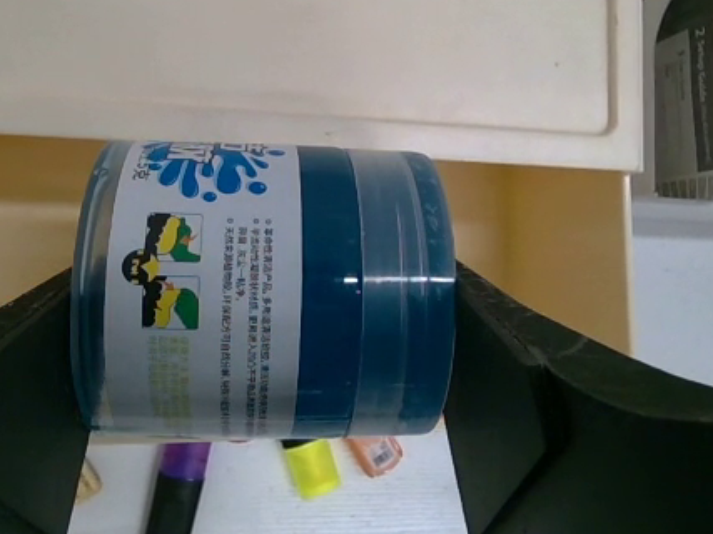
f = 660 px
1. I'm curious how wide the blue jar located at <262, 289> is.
Approximately 0.068 metres.
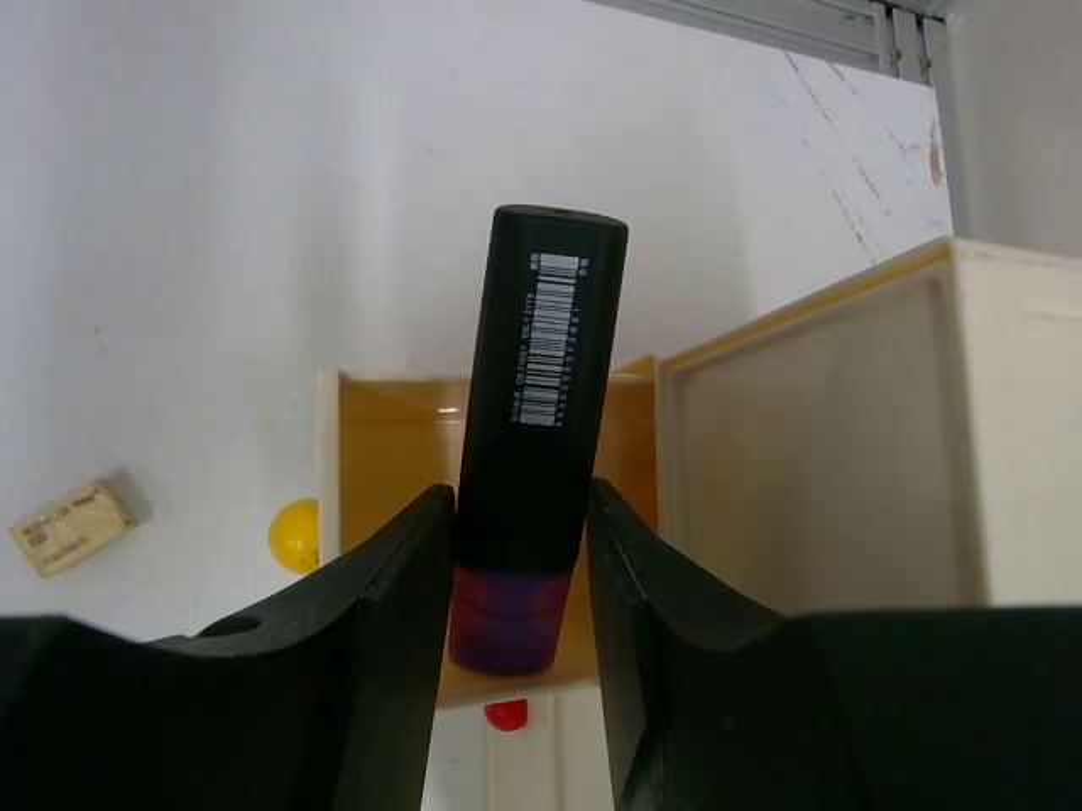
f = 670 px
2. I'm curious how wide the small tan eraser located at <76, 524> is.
Approximately 0.023 metres.
